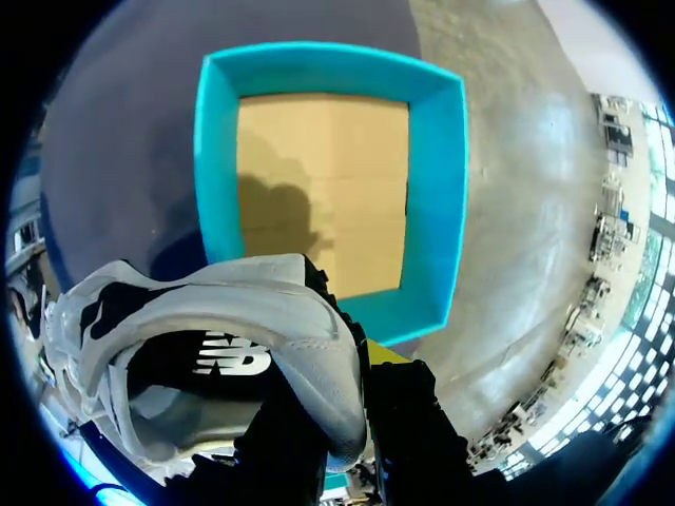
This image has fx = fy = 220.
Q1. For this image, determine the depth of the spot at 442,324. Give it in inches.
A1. Along the camera's viewing axis, the spot at 442,324 is 12.4 inches out.

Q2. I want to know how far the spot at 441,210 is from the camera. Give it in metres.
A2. The z-distance from the camera to the spot at 441,210 is 0.289 metres.

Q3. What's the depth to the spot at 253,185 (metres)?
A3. Seen from the camera, the spot at 253,185 lies at a depth of 0.289 metres.

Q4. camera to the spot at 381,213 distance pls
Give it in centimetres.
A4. The spot at 381,213 has a depth from the camera of 36.6 centimetres.

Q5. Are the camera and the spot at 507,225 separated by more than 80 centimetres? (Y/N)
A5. Y

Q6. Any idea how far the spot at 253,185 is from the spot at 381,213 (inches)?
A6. As the crow flies, the spot at 253,185 to the spot at 381,213 is 8.3 inches.

